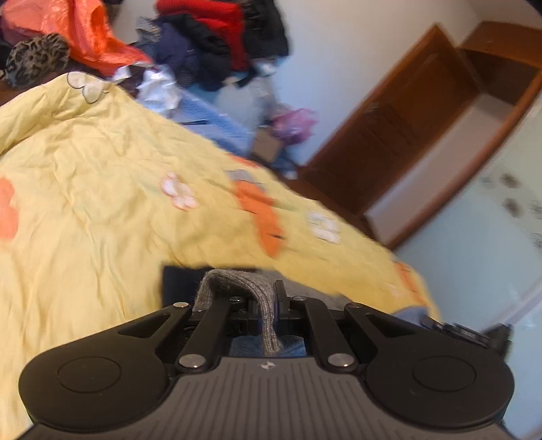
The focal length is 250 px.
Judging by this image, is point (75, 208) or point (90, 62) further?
point (90, 62)

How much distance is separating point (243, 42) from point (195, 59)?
0.351m

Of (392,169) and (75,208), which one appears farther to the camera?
(392,169)

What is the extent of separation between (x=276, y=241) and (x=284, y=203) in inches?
4.88

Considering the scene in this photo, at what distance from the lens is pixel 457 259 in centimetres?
105.1

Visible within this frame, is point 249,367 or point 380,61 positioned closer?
point 249,367

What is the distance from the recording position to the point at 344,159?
88.16 inches

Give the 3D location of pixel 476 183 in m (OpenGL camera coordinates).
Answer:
(1.205, 0.241, -1.068)

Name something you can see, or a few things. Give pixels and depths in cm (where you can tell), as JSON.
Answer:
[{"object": "grey sweater", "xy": [237, 288]}, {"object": "yellow quilt", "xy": [102, 203], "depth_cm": 24.5}]

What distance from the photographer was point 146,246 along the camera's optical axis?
255 millimetres

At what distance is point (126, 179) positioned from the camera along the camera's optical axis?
0.285 metres

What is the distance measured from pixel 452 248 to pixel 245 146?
47.82 inches

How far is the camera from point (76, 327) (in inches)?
6.22

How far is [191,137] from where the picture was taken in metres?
0.462

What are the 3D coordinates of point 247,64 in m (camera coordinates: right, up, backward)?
(-0.121, 1.014, -1.360)

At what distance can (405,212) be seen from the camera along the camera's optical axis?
2.199m

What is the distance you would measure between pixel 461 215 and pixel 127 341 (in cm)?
155.2

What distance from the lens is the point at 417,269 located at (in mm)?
1260
